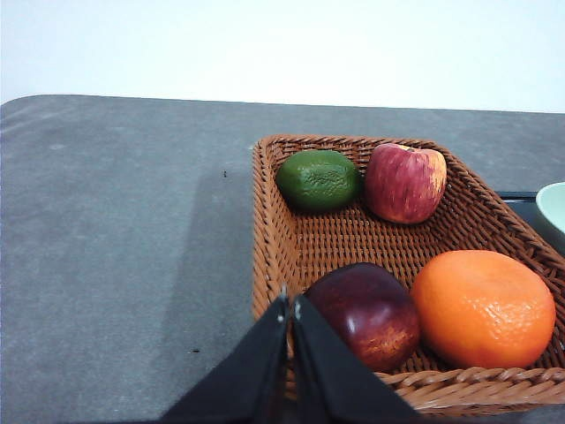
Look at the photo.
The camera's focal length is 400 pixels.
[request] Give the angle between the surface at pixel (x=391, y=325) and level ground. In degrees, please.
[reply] 43 degrees
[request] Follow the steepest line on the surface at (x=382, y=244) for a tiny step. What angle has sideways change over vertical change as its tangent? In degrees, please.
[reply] 89 degrees
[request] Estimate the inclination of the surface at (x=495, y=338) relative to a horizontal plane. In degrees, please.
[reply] 53 degrees
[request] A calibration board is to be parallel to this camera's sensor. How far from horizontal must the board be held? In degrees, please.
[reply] 58 degrees
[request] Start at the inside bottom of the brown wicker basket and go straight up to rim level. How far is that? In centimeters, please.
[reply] 5.5 cm
